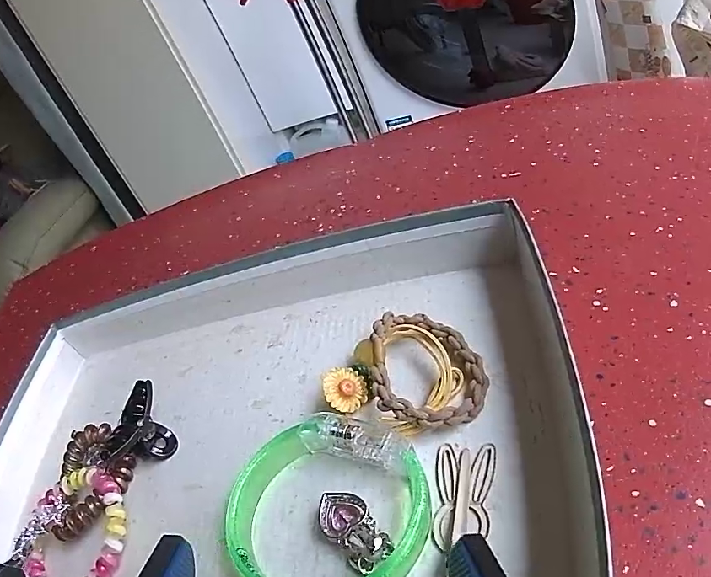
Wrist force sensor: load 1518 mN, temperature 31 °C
What's farther from the viewpoint: pixel x=500, y=64 or pixel x=422, y=149?
Answer: pixel x=500, y=64
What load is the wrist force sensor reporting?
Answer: The wrist force sensor reports a load of 1518 mN.
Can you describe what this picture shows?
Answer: A shallow open box holding bracelets, hair accessories and other small trinkets sits on a red speckled table, with a white appliance in the background.
Looking at this photo, what's the depth of the heart pendant @ x=347, y=523, in cm?
Answer: about 16.4cm
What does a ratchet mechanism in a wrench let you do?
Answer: It lets you keep turning a fastener in one direction without taking the wrench off to reposition it.
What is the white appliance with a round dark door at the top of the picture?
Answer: It looks like a front-loading washing machine.
Is pixel x=483, y=320 farther from the camera than pixel x=519, y=531, or is it the other way around?
Answer: pixel x=483, y=320
I'd like to know which is nearer the camera: the sunflower charm @ x=344, y=388 or the pale rabbit-ear clip @ x=463, y=498.
Answer: the pale rabbit-ear clip
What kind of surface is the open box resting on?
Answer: A red speckled tabletop.
